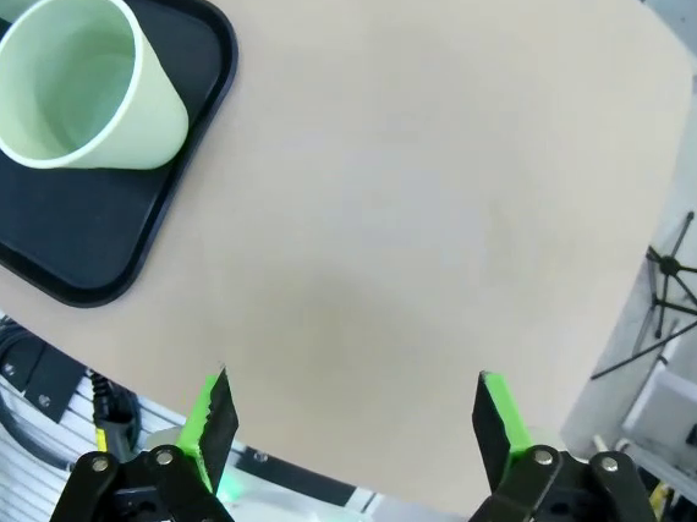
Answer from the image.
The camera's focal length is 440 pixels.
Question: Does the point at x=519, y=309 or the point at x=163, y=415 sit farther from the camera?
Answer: point at x=163, y=415

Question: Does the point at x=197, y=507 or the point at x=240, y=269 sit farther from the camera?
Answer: point at x=240, y=269

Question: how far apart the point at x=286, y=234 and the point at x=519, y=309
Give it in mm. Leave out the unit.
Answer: 216

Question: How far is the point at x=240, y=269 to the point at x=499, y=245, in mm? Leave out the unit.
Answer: 218

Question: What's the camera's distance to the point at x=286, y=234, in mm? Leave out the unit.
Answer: 339

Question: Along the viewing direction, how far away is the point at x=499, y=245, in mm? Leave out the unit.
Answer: 369

